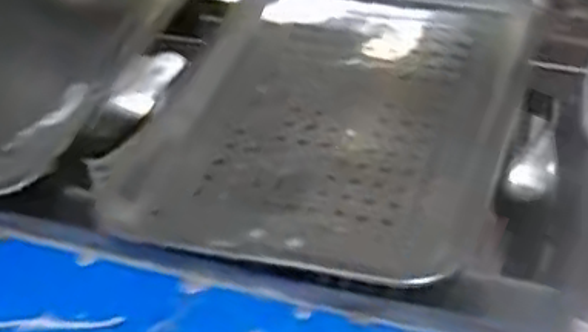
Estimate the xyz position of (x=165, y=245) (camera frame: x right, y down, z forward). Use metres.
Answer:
(-0.089, 0.055, 0.604)

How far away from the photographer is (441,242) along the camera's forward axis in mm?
560

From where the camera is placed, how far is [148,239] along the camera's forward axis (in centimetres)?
60.9

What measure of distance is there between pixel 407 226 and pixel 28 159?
292mm

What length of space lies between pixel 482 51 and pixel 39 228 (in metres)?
0.37

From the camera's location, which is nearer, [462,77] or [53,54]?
[462,77]

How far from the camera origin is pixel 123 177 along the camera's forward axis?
639mm

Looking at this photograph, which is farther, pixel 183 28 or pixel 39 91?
pixel 39 91

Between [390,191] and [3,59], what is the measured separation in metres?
0.49

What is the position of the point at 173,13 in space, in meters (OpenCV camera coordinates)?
(-0.107, -0.136, 0.784)

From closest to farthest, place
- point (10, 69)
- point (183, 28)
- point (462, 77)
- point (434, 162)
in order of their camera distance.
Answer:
point (434, 162) < point (462, 77) < point (183, 28) < point (10, 69)

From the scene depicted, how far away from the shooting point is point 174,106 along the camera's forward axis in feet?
2.28

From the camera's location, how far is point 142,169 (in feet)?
2.10

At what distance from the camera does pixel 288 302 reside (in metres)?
0.59

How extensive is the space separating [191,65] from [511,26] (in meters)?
0.27

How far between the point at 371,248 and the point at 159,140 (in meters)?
0.19

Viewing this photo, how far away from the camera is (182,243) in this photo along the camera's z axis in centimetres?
59.7

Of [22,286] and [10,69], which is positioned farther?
[10,69]

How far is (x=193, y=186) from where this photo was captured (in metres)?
0.62

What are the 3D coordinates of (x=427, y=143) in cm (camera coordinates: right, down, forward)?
(9.9, -1.7, 64.0)

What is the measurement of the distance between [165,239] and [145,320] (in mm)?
57

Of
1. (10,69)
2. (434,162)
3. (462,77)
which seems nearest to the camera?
(434,162)

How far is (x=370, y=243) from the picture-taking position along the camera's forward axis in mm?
571
